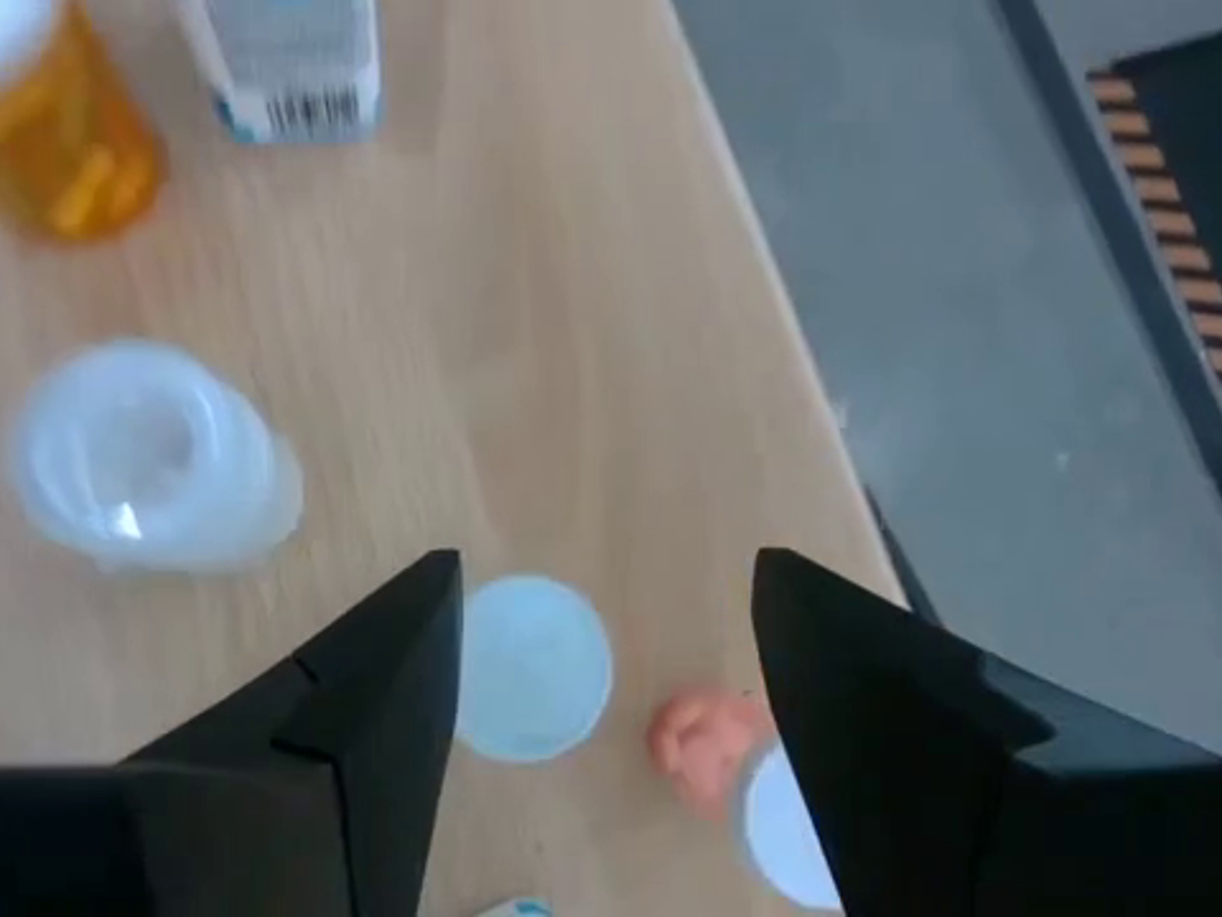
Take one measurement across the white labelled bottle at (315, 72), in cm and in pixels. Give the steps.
Real span ~ 3.6 cm
Edges: (202, 72), (380, 72)
Span in the image = 380 - 202 = 178 px
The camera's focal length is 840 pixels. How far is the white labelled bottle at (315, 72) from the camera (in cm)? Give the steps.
Depth = focal length * real span / span in the image = 840 * 3.6 / 178 = 17.0 cm
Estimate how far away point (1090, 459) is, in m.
1.251
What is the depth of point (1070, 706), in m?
0.068
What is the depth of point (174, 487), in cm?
12.0
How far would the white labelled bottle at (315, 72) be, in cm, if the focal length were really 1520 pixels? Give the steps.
Depth = focal length * real span / span in the image = 1520 * 3.6 / 178 = 30.7 cm
